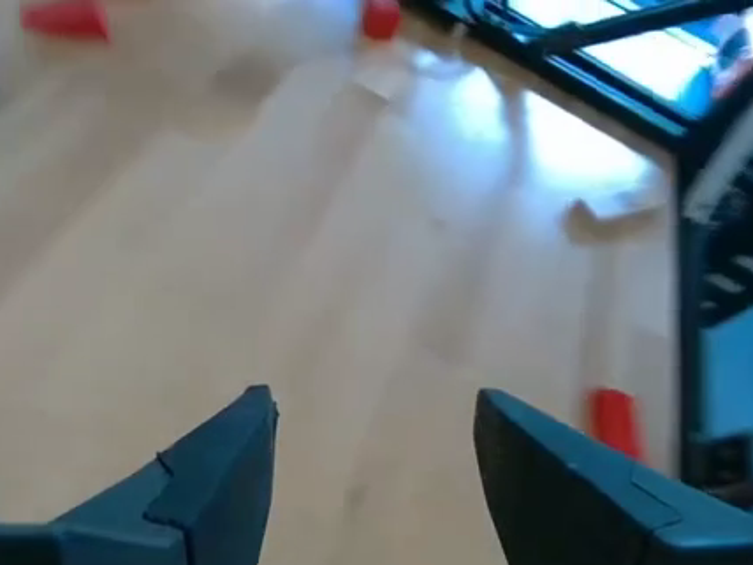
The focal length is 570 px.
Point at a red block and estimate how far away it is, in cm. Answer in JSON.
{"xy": [609, 403], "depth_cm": 43.5}
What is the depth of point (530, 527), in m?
0.081
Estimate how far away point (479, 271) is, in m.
0.480
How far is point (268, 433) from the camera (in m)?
0.097
